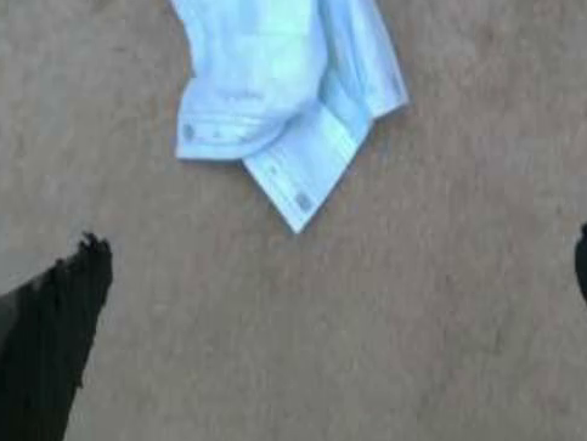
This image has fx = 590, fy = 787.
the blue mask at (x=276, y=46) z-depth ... 278 mm
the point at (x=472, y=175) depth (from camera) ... 285 mm
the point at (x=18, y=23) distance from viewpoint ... 305 mm
